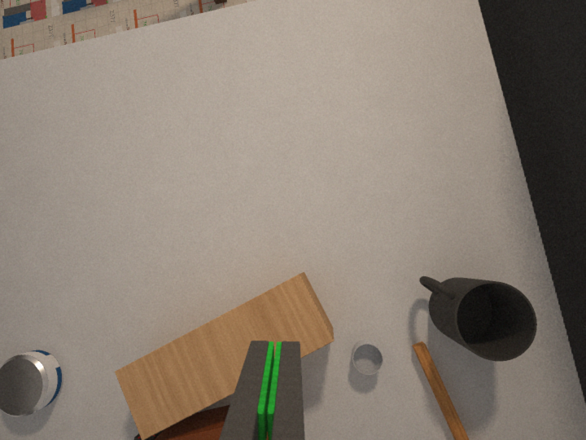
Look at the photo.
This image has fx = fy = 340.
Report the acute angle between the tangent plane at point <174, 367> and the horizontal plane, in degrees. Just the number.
0
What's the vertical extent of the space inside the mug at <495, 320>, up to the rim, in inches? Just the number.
3.7
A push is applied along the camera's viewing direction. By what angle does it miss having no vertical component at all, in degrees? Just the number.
81
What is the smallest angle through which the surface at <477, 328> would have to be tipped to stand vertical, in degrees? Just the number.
89
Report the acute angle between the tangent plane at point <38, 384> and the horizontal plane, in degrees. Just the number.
1
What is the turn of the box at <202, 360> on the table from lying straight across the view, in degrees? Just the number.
28
